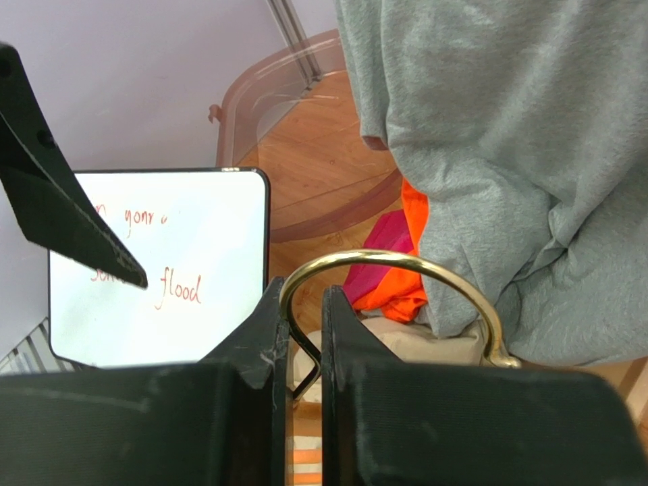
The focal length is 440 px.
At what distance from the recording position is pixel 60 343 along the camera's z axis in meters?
0.684

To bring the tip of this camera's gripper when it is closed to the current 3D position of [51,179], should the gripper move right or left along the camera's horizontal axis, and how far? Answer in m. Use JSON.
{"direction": "left", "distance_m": 0.120}

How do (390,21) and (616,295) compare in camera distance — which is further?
(390,21)

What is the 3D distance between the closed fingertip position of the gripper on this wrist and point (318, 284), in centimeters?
47.7

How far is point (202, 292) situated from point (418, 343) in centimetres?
27.4

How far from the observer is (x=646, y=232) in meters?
0.264

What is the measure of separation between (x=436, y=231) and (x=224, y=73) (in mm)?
582

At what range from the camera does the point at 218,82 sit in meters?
0.817

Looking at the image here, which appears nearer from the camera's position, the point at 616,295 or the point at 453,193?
the point at 616,295

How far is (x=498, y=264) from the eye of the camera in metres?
0.401

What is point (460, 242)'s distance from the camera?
0.400 metres

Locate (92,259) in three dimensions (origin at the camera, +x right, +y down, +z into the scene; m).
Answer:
(-0.118, 0.008, 0.217)

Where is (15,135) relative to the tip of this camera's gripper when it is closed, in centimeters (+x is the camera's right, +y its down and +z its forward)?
(-13.1, -6.4, 3.6)

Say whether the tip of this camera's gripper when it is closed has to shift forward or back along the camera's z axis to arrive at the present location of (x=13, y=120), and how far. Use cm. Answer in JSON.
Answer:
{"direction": "forward", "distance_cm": 3.5}

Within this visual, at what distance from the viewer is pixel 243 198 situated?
1.671ft

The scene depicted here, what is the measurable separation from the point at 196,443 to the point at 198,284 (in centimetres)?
53.9

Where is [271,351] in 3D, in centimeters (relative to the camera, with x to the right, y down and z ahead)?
(-1.1, 2.2, 8.7)

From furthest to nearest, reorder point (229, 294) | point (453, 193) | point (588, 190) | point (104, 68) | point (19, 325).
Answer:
1. point (19, 325)
2. point (104, 68)
3. point (229, 294)
4. point (453, 193)
5. point (588, 190)

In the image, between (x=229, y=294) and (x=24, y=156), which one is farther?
(x=229, y=294)

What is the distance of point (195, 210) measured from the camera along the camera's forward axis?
1.783ft

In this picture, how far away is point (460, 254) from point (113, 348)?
20.07 inches

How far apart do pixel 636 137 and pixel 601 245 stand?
0.143 meters

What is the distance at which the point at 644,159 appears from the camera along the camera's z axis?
0.233 metres

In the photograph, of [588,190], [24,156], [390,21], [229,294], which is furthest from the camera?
[229,294]

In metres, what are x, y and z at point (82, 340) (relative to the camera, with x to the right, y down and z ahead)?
(-0.373, 0.150, 0.659)

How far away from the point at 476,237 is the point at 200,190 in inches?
12.98

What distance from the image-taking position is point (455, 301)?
41.5cm
